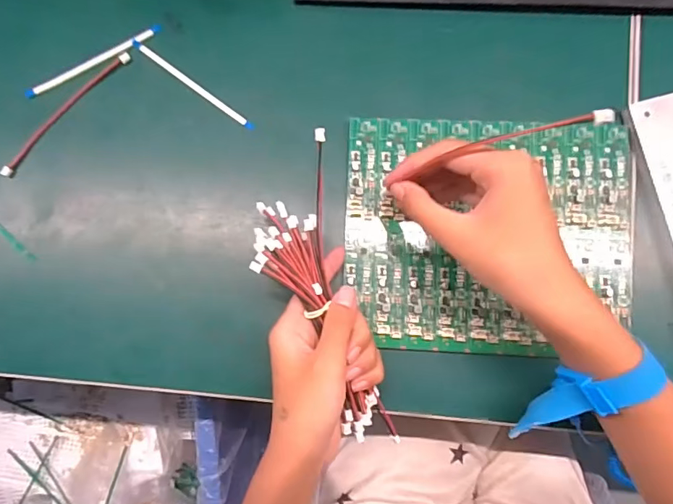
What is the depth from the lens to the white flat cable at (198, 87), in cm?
36.0
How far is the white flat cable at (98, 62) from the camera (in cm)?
36.7
